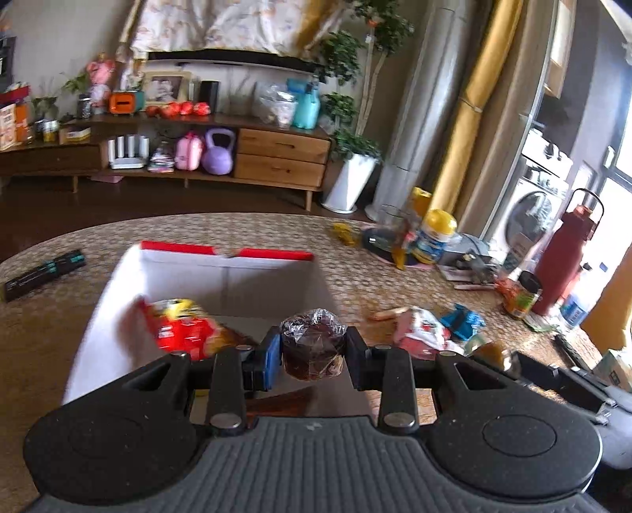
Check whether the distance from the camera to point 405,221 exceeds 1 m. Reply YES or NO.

NO

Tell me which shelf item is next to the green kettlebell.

The kettlebell is purple, not green, and a pink item sits next to it.

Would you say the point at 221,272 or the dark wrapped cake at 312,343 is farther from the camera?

The point at 221,272

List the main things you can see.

Gripper, wrapped item, open box, snack packets, bottles, jars, table, cabinet, kettlebell, potted plant, washing machine

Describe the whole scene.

A black gripper holds a dark item in clear wrapping above an open white box on a round, speckled table. Snack packets, bottles and jars are scattered on the right side of the table. Behind it are a wooden cabinet with assorted items, a tall plant in a white pot and a washing machine.

